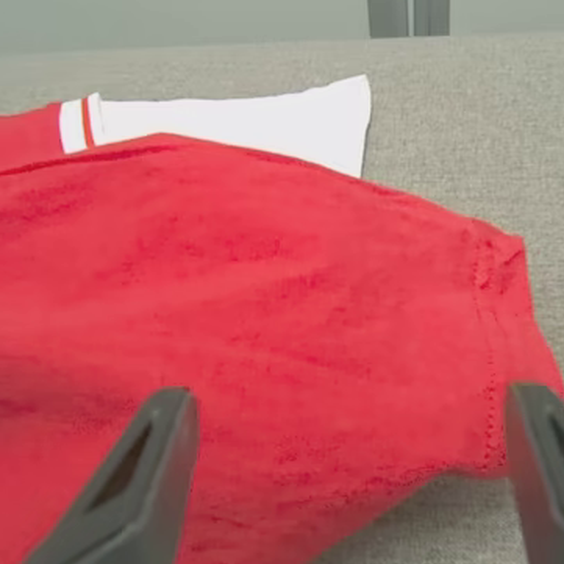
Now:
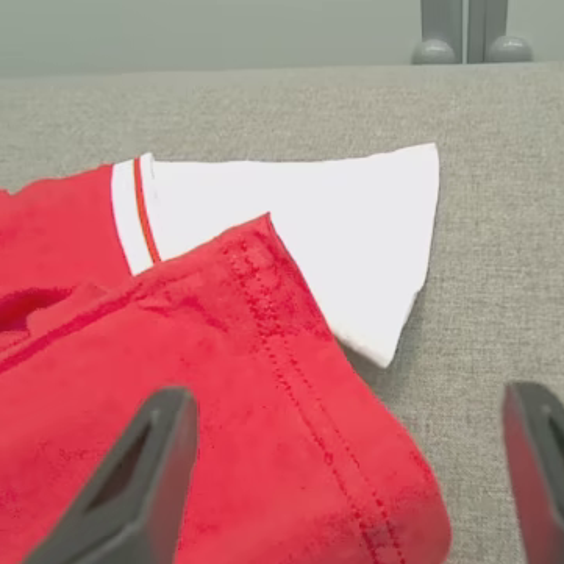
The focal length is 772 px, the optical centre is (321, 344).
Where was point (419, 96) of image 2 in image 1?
[356, 55]
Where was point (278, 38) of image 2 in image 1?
[233, 39]
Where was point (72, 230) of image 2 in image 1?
[21, 157]
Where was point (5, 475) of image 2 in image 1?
out of view
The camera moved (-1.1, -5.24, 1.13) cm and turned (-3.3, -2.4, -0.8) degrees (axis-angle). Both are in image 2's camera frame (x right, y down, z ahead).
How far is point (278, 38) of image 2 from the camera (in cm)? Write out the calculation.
Same point in image 1: (233, 39)
Lens distortion: small
Without the rotation = (233, 39) rotated by (3.3, 2.4, 0.8) degrees = (269, -13)
Shift in y = -13 − 38 = -51 px
Pixels from centre = -13 − 344 = -357 px
Depth = (focal length × move down − pixels from centre × move ahead) / shift = (772 × (-5.24) − (-357) × 1.13) / (-51) = (-4045.28 − (-403.41)) / (-51) = -3641.87 / (-51) = 71.4 cm
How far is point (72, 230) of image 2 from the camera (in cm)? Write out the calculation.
Same point in image 1: (21, 157)
Lens distortion: small
Without the rotation = (21, 157) rotated by (3.3, 2.4, 0.8) degrees = (56, 108)
Shift in y = 108 − 230 = -122 px
Pixels from centre = 108 − 344 = -236 px
Depth = (focal length × move down − pixels from centre × move ahead) / shift = (772 × (-5.24) − (-236) × 1.13) / (-122) = (-4045.28 − (-266.68)) / (-122) = -3778.6 / (-122) = 31.0 cm
